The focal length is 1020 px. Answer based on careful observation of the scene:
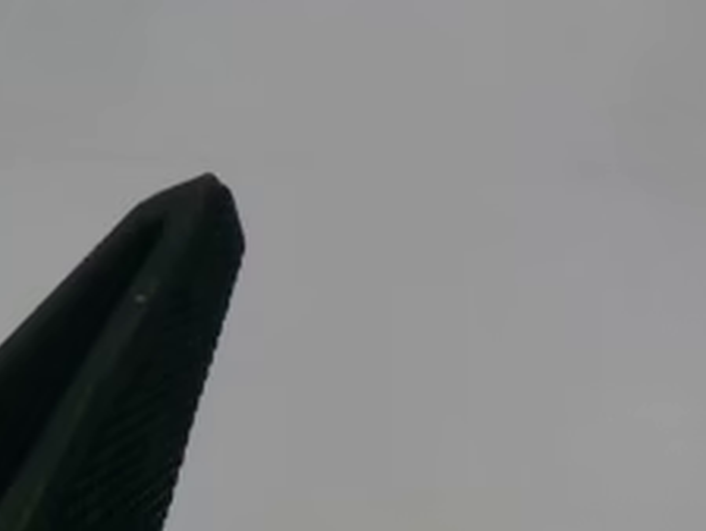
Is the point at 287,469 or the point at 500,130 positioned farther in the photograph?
the point at 500,130

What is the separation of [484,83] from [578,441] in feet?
0.543

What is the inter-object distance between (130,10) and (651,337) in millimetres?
251

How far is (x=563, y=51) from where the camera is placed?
1.303ft

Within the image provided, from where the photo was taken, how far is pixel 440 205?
1.099 ft

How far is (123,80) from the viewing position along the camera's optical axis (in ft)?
1.279

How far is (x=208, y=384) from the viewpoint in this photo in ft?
0.941

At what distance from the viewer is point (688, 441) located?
26.2 cm

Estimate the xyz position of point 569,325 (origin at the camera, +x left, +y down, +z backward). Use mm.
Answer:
(-64, 18, -294)

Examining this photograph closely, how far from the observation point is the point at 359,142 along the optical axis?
360 mm

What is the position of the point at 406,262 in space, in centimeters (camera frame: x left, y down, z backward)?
(-1.8, -0.1, -31.6)

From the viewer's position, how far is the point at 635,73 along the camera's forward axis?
0.385 metres

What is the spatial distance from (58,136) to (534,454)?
0.201m

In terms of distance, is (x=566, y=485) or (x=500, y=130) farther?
(x=500, y=130)

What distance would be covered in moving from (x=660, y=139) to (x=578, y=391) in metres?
0.123

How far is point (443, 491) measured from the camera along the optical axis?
0.844 ft

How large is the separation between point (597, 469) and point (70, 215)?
0.597ft

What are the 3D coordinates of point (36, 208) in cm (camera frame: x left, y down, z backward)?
(9.5, -1.8, -34.1)

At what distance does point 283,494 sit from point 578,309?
101 millimetres

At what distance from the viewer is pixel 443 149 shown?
355 mm
